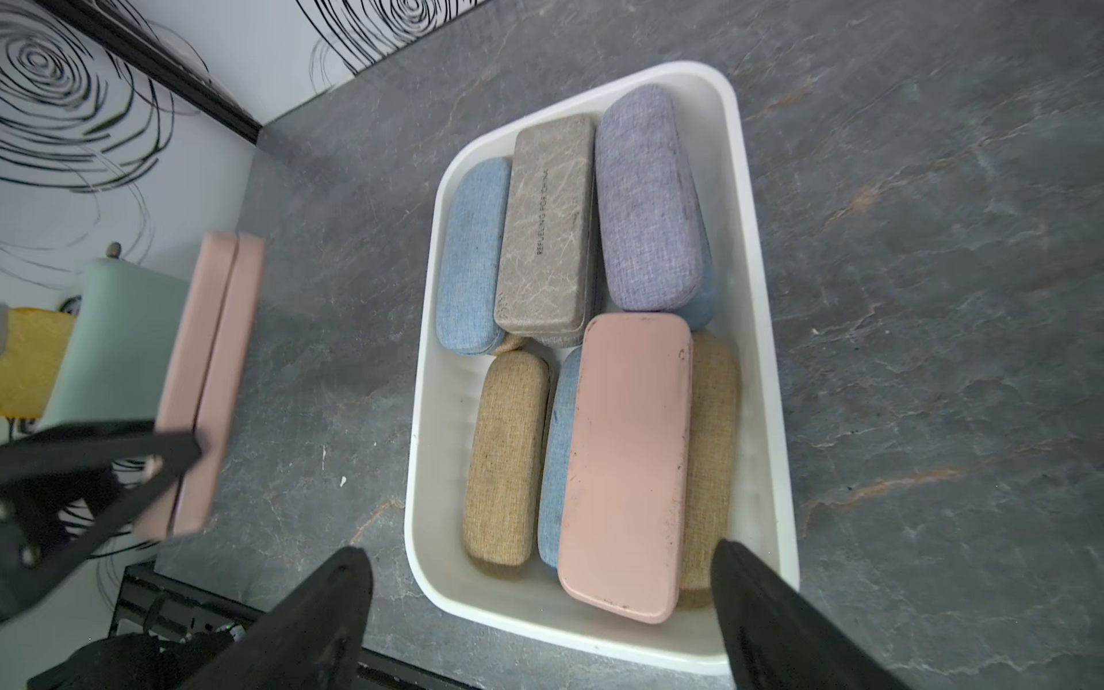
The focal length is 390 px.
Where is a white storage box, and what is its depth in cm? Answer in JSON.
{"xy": [526, 605], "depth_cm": 25.3}
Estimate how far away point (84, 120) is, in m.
0.572
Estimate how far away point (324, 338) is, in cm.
49.5
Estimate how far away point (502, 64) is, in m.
0.465
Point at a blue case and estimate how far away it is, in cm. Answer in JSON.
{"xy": [469, 332], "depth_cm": 29.8}
